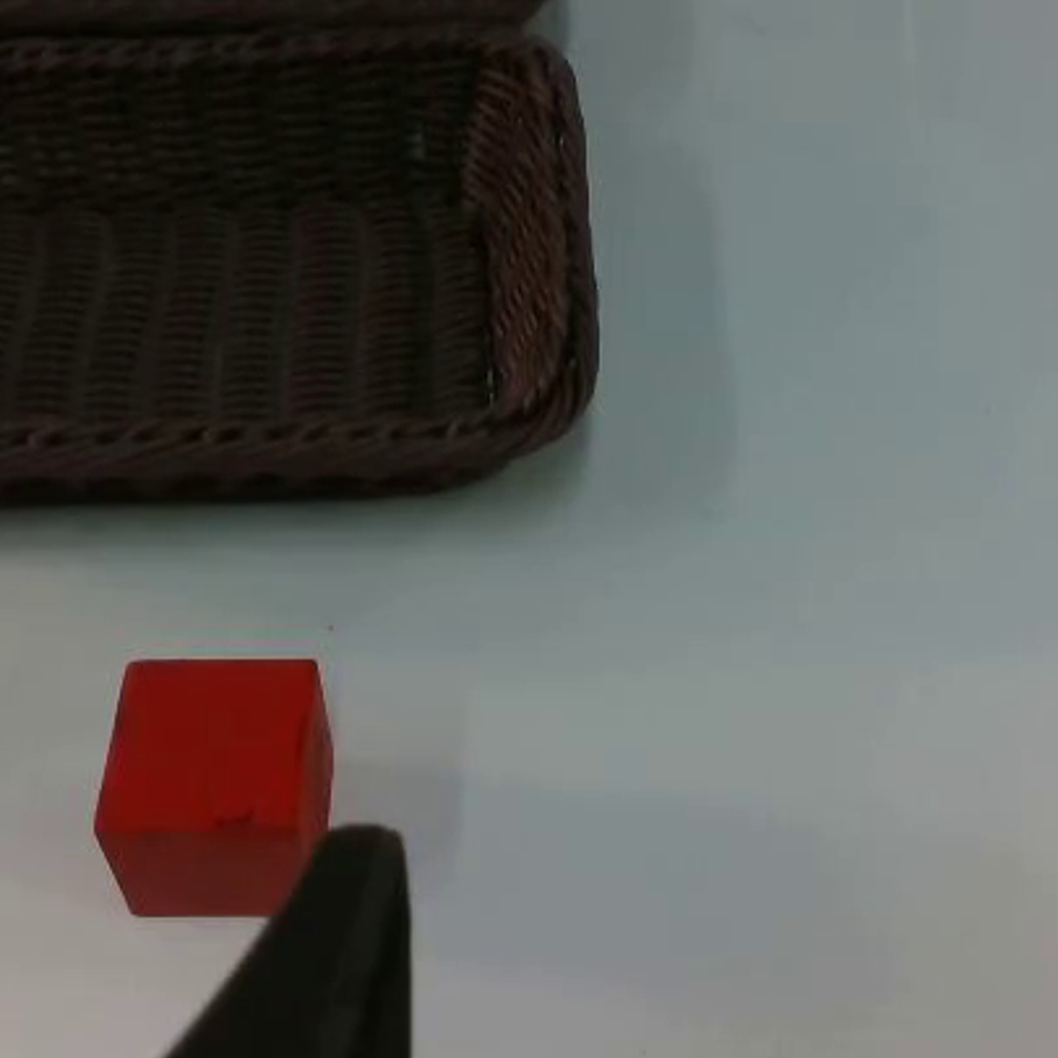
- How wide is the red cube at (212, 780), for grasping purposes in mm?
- 58 millimetres
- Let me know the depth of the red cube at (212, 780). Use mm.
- 383 millimetres
